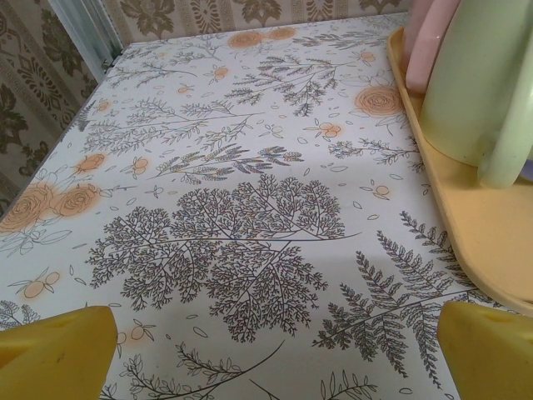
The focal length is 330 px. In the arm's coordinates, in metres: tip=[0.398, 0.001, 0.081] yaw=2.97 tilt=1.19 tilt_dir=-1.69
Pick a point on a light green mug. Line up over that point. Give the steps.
Light green mug: pixel (466, 83)
Where the gripper would land: (294, 376)
Offset right in the picture ≈ 0.103 m
Offset up in the picture ≈ 0.123 m
Picture right, in the arm's axes = (cos(yaw), sin(yaw)) = (cos(2.97), sin(2.97)) = (-0.985, 0.171)
Picture up, in the arm's axes = (-sin(yaw), cos(yaw)) = (-0.171, -0.985)
Move = offset right × picture right + offset up × picture up = 0.103 × (-0.985, 0.171) + 0.123 × (-0.171, -0.985) = (-0.122, -0.104) m
Target = tip + move = (0.398, 0.001) + (-0.122, -0.104) = (0.276, -0.103) m
Length of the move = √((-0.122)² + (-0.104)²) = 0.160 m
Already lined up (within 0.02 m)? 0.160 ≥ 0.02, so no
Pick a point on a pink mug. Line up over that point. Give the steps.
Pink mug: pixel (426, 42)
Where the gripper would land: (294, 376)
Offset right in the picture ≈ 0.098 m
Offset up in the picture ≈ 0.172 m
Picture right, in the arm's axes = (cos(yaw), sin(yaw)) = (cos(2.97), sin(2.97)) = (-0.985, 0.171)
Picture up, in the arm's axes = (-sin(yaw), cos(yaw)) = (-0.171, -0.985)
Move = offset right × picture right + offset up × picture up = 0.098 × (-0.985, 0.171) + 0.172 × (-0.171, -0.985) = (-0.126, -0.153) m
Target = tip + move = (0.398, 0.001) + (-0.126, -0.153) = (0.272, -0.152) m
Length of the move = √((-0.126)² + (-0.153)²) = 0.198 m
Already lined up (within 0.02 m)? 0.198 ≥ 0.02, so no
